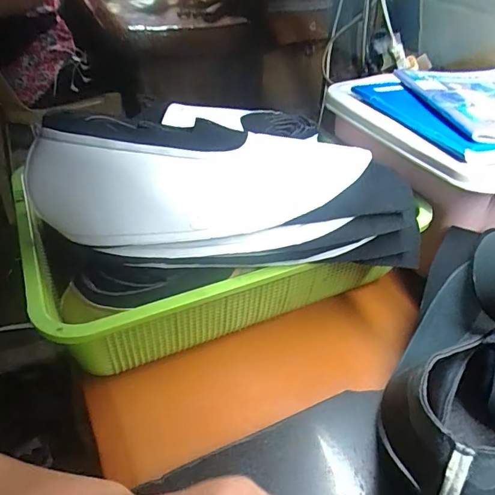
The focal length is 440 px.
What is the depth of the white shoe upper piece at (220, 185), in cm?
35.5
